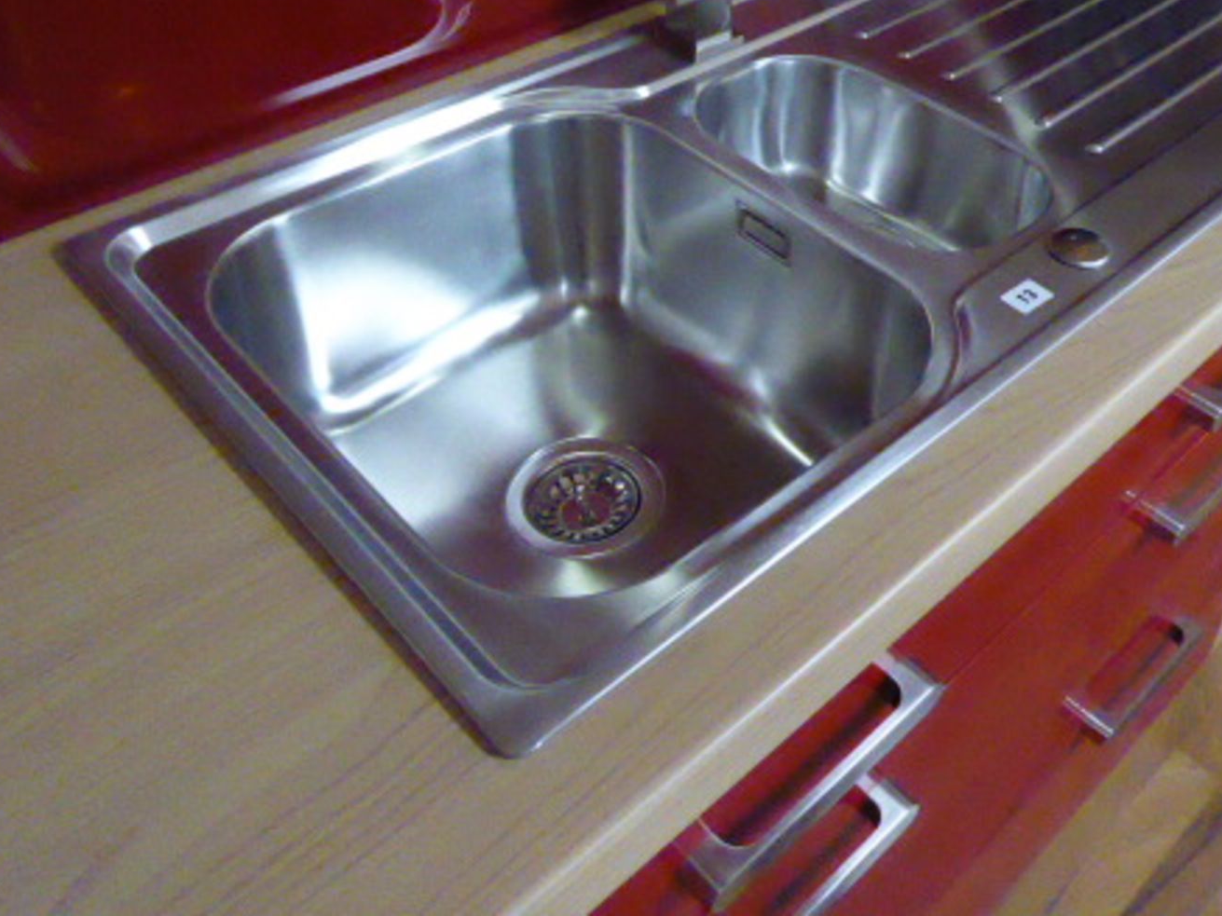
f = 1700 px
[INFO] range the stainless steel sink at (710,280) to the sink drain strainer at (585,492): 0.18 meters
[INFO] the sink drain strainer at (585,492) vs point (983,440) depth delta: 0.19 meters
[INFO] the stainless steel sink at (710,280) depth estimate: 1.26 meters
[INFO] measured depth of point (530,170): 1.26 meters
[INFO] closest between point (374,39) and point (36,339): Point (36,339)
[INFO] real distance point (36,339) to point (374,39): 0.32 meters
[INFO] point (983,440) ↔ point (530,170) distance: 0.44 meters
